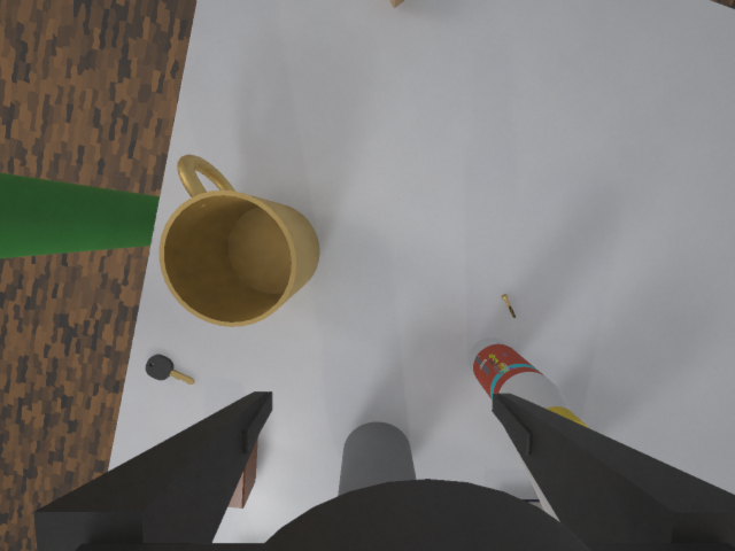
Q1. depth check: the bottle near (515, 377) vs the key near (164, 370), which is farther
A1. The key lies farther out.

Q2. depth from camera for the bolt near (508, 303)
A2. 26.4 centimetres, roughly.

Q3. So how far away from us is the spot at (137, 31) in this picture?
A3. Around 79.4 centimetres.

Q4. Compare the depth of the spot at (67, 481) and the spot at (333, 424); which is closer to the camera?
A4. The spot at (333, 424) is closest.

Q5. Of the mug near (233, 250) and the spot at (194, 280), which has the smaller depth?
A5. The spot at (194, 280), I think.

